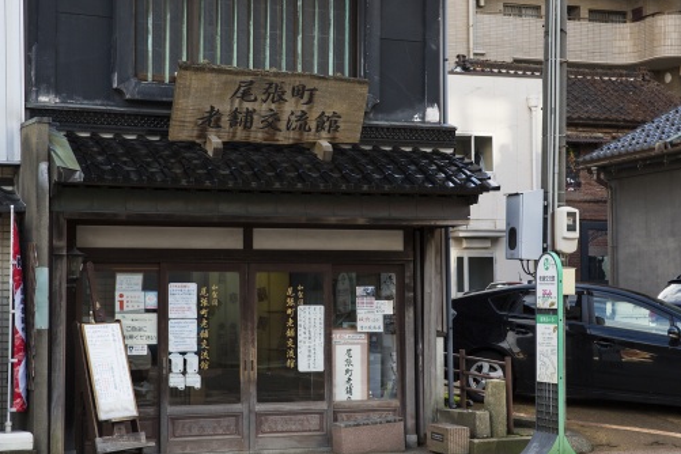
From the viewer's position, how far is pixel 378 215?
14.3m

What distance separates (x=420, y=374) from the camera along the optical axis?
50.2 feet

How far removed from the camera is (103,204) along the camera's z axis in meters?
13.1

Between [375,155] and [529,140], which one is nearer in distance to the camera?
[375,155]

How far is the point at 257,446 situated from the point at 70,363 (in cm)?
250

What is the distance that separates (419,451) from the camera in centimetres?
1483

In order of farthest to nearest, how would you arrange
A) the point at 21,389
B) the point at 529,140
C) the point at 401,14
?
1. the point at 529,140
2. the point at 401,14
3. the point at 21,389

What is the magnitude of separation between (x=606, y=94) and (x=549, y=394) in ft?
83.8

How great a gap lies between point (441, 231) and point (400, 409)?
92.3 inches

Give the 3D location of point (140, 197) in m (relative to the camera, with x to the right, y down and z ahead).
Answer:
(-2.20, -0.32, 13.21)

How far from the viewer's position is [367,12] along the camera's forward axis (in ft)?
50.3

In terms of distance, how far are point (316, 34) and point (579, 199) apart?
22.4 meters

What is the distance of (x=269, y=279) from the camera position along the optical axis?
1473 centimetres

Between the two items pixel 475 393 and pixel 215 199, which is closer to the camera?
pixel 215 199

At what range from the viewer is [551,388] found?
44.6ft

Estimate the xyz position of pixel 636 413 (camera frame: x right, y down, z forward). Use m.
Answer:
(4.24, 2.67, 17.16)

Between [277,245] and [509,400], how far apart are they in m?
3.44

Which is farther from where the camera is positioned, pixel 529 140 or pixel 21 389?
pixel 529 140

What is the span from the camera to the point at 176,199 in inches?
526

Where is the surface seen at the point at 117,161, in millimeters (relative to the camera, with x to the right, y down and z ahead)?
(-2448, -724, 13166)

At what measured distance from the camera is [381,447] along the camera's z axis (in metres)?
14.6

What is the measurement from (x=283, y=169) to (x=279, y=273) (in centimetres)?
153

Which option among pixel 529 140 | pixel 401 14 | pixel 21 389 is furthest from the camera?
pixel 529 140
